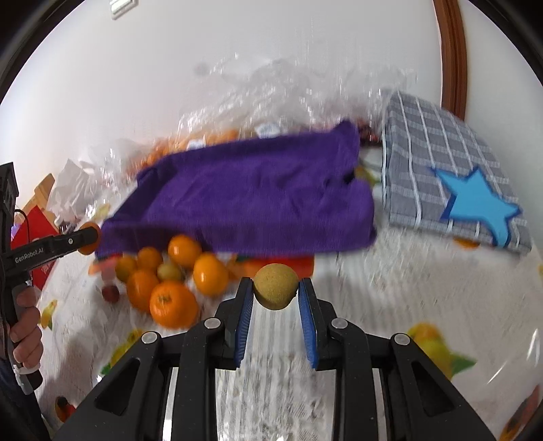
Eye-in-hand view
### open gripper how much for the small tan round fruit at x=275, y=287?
approximately 26 millimetres

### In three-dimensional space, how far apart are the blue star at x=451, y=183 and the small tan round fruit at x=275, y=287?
approximately 262 millimetres

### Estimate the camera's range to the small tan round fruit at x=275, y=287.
approximately 111 millimetres

